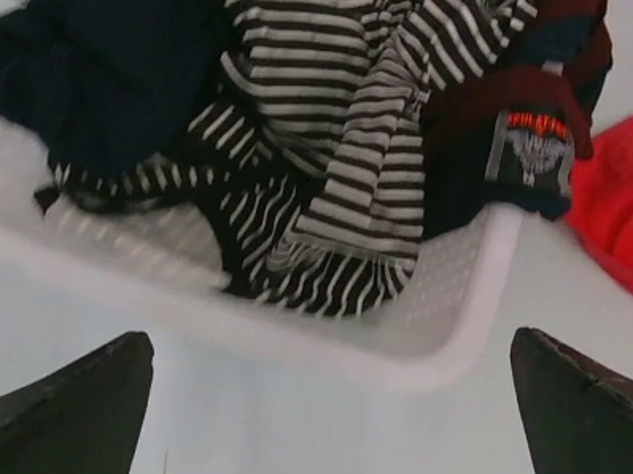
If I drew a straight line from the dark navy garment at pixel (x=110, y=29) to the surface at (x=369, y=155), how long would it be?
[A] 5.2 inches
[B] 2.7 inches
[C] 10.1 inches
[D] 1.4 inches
A
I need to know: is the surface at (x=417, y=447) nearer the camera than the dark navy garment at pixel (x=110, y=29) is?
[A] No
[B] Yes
A
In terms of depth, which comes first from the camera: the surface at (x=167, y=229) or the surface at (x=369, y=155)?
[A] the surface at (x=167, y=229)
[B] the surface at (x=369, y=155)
B
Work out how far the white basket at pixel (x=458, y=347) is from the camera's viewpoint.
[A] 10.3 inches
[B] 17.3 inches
A
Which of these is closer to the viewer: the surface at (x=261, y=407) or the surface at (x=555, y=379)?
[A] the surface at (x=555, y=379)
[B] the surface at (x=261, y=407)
A
